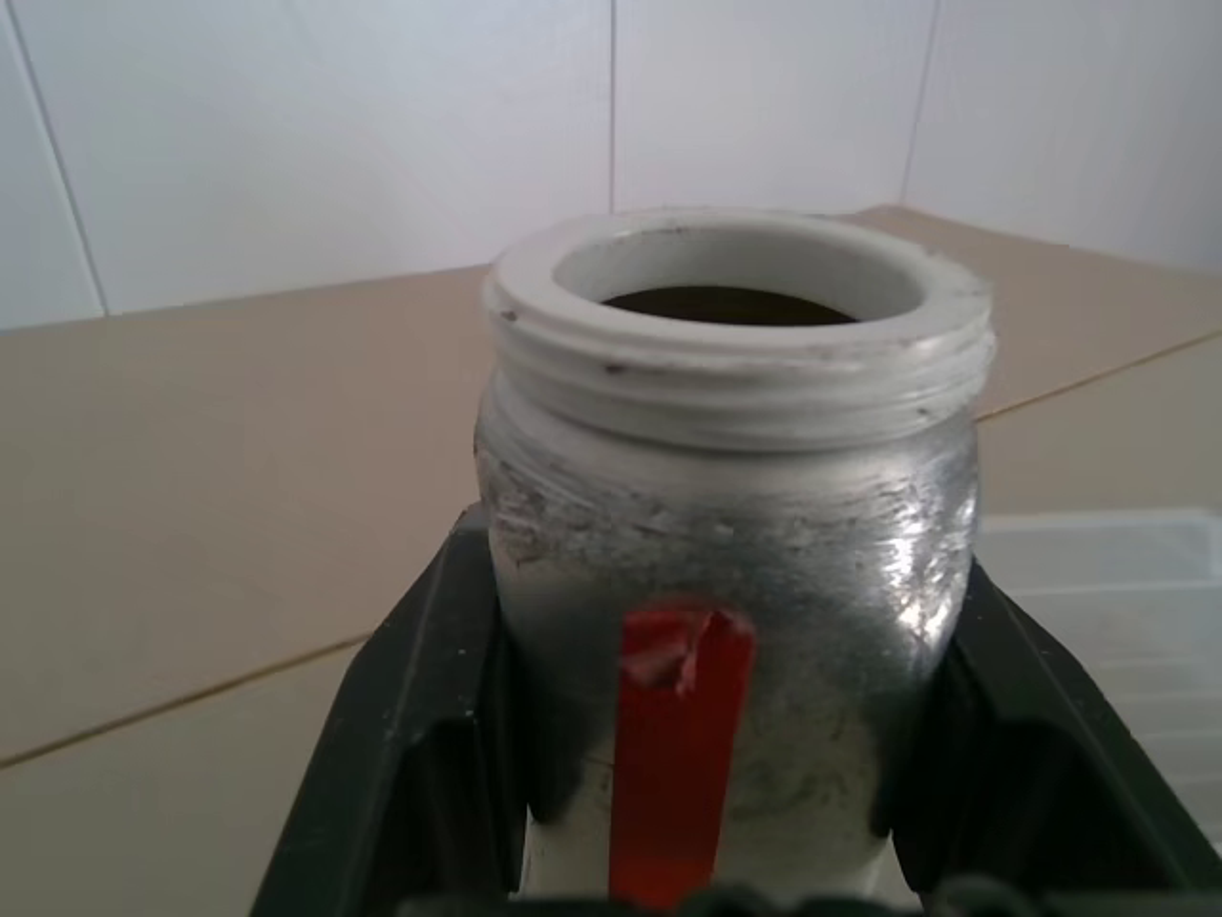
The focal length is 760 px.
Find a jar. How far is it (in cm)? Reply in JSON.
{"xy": [770, 463], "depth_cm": 5.3}
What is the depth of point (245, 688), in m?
0.221
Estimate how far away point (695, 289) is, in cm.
7.1
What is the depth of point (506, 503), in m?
0.061
